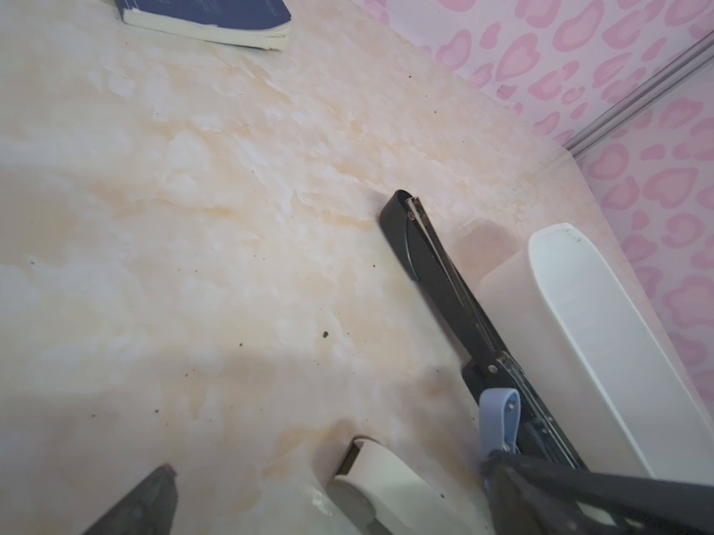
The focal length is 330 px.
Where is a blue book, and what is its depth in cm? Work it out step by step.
Location: (251, 23)
Edge pixels: (130, 24), (289, 24)
Apparent size = 289 - 130 = 159 px
Actual size: about 11.8 cm
Distance from the camera = focal length * actual size / apparent size = 330 * 11.8 / 159 = 24.5 cm
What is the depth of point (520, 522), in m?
0.079
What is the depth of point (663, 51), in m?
0.598
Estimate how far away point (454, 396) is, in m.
0.241
